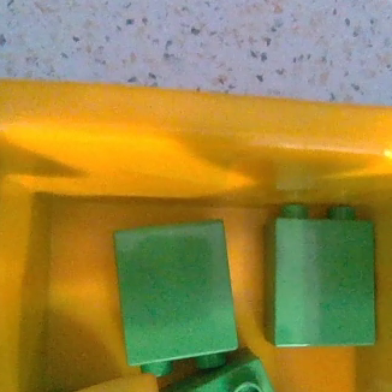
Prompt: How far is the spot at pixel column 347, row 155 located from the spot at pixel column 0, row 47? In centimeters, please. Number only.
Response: 12.4

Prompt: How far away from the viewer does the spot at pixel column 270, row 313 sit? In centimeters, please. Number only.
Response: 14.0

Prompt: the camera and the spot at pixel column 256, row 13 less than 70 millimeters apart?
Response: No.

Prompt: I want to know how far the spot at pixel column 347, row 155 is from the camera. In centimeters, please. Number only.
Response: 8.1

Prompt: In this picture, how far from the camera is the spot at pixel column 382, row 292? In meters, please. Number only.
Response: 0.131

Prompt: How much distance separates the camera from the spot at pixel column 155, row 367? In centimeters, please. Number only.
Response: 13.3

